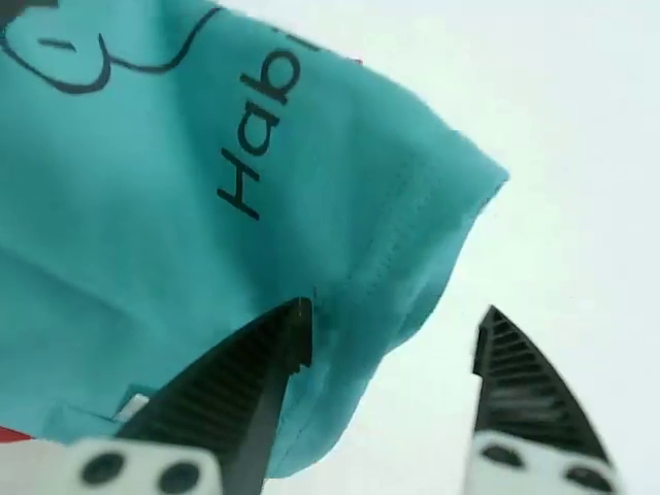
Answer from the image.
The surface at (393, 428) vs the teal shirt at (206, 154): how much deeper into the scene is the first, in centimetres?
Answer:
Close to 8.1 centimetres.
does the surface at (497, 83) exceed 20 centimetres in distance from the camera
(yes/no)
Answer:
Yes
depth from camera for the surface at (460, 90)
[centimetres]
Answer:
Estimated at 23.2 centimetres.
